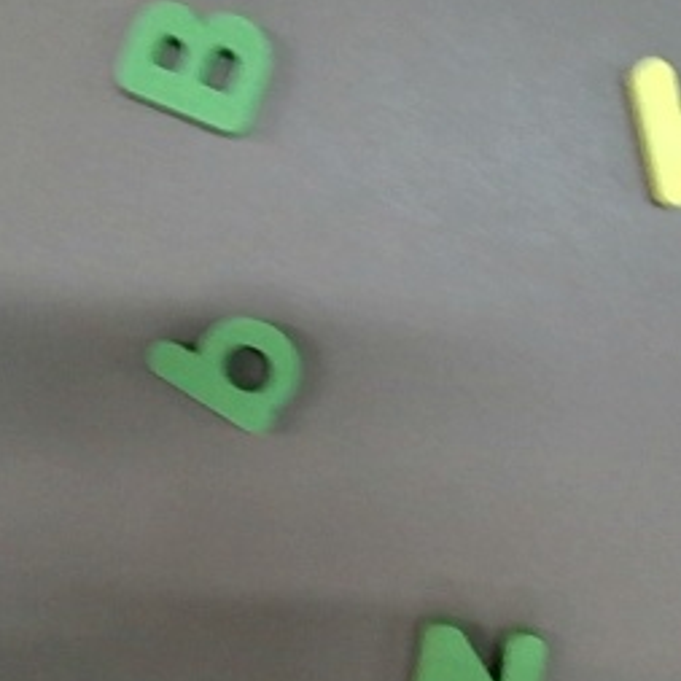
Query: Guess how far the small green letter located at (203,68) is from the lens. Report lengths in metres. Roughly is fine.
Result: 0.23 metres, roughly.
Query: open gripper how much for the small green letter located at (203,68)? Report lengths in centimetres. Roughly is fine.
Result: 2 centimetres wide.
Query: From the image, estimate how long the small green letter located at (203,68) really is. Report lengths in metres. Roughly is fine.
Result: 0.03 metres or so.
